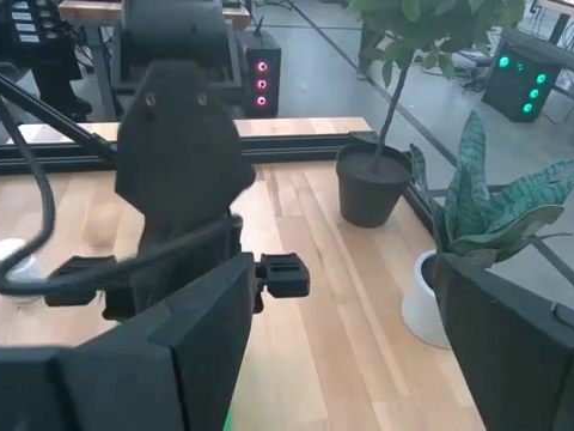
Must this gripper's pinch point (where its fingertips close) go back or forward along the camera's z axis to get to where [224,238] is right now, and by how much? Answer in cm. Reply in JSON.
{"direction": "forward", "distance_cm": 11.7}

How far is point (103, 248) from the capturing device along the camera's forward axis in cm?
55.7

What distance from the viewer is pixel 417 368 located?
433 millimetres

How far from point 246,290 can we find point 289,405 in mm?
349

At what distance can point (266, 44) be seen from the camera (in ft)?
8.424

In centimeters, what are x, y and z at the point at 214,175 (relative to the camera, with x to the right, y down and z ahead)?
(-3.7, -2.1, 20.3)

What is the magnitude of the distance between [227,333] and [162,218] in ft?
0.443

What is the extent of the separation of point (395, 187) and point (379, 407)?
0.966 feet

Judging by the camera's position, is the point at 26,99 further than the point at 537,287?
No

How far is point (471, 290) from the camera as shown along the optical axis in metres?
0.083

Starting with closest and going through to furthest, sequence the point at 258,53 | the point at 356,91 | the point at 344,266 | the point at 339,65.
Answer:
the point at 344,266, the point at 258,53, the point at 356,91, the point at 339,65

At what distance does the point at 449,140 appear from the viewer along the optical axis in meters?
2.763

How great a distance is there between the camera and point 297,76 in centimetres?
357.9

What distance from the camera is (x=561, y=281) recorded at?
5.578ft

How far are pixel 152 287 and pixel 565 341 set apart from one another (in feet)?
0.658

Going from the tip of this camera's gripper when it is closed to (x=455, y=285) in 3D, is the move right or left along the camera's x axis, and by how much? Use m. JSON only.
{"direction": "right", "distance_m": 0.024}

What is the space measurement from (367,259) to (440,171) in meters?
2.064

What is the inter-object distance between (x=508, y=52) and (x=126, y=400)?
3.788 metres

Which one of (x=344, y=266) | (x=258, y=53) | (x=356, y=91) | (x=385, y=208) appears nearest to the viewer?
(x=344, y=266)

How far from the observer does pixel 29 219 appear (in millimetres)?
596

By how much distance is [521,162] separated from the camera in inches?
100.81

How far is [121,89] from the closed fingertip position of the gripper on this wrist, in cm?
19.4

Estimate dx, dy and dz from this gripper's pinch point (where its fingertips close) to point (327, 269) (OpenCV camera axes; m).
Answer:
(0.040, 0.058, 0.436)

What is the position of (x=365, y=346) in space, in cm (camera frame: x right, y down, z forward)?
(9.3, 15.4, 45.2)

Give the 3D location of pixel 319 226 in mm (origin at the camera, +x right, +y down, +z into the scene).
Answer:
(53, 18, 616)

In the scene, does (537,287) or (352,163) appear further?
(537,287)
